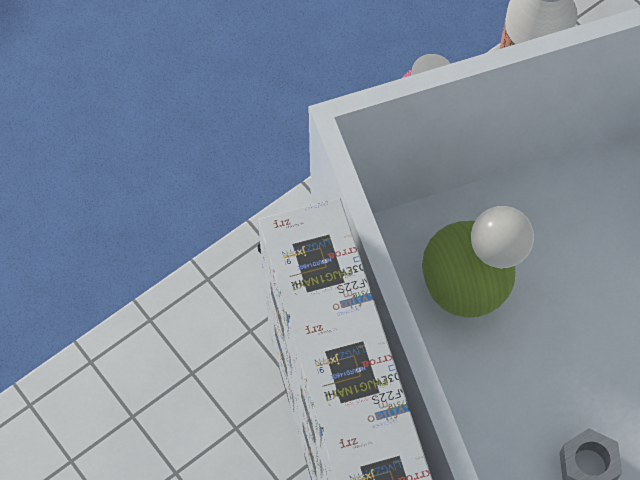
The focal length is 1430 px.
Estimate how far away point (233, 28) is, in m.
2.197
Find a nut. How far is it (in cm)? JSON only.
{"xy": [595, 445], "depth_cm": 101.0}
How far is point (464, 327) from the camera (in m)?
1.062
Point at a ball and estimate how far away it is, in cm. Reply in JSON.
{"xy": [502, 237], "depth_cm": 97.3}
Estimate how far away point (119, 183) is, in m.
2.084
